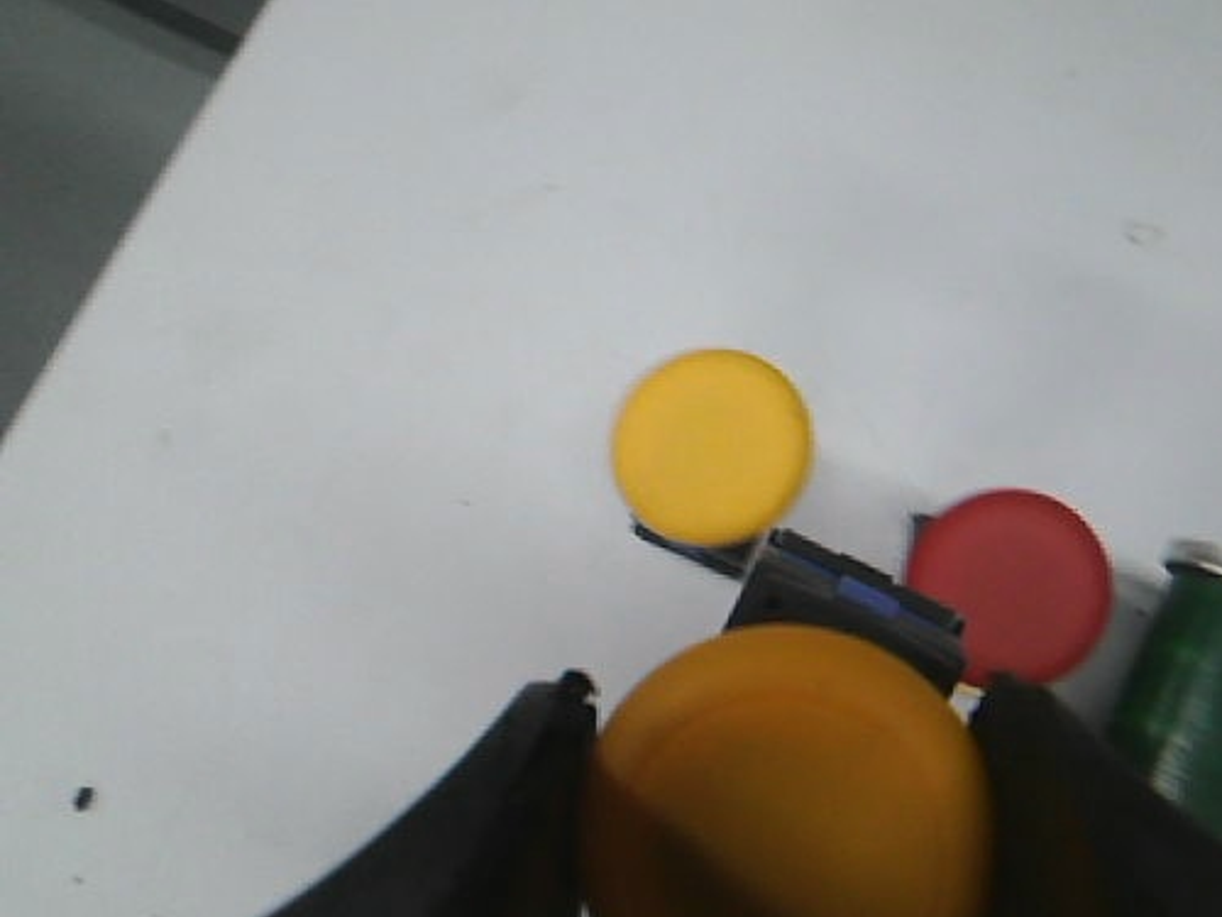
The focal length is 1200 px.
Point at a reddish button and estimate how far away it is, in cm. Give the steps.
Pixel: (1008, 556)
Edge pixels: (965, 499), (1068, 668)
Size in pixels = √((1068 - 965)² + (668 - 499)²) = 198 px
Real size ≈ 3.6 cm
Depth = focal length · real size / size in pixels = 1200 · 3.6 / 198 = 21.8 cm
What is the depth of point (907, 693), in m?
0.116
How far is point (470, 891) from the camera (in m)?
0.081
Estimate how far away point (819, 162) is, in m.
0.308
